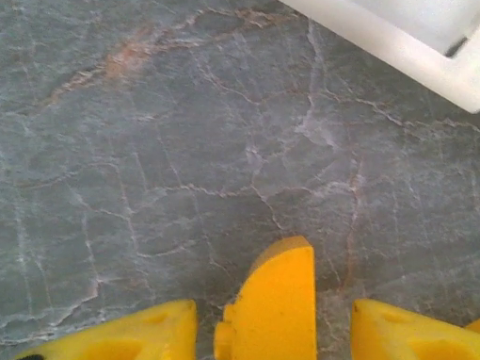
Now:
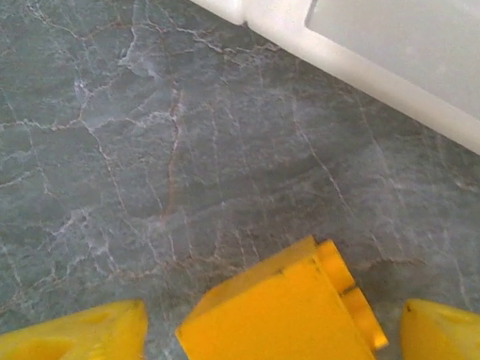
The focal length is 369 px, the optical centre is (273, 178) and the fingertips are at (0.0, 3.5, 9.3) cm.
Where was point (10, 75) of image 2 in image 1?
[176, 137]
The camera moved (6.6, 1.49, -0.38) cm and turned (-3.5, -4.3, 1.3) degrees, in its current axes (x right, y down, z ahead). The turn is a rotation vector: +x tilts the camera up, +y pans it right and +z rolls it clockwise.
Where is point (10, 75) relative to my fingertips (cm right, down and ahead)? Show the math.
In image 1: (176, 137)
Lens distortion: small
With the camera's turn undone = (176, 137) rotated by (3.5, 4.3, -1.3) degrees = (203, 117)
Parallax in x = 203 - 10 = 193 px
Pixels from centre = 203 - 273 = -70 px
Depth = (focal length * move right - pixels from centre * move ahead) / parallax = (369 * 6.6 - (-70) * (-0.38)) / 193 = (2435.4 - 26.6) / 193 = 2408.8 / 193 = 12.5 cm
Right of the camera = (x - centre x) * depth / focal length = (10 - 273) * 12.5 / 369 = -8.9 cm
Down from the camera = (y - centre y) * depth / focal length = (75 - 178) * 12.5 / 369 = -3.5 cm
Offset = (right, down, depth) - fingertips = (-8.9, -3.5, 12.5) - (0.0, 3.5, 9.3) = (-8.9, -7.0, 3.2) cm
Would closing now pinch that exact spot? no
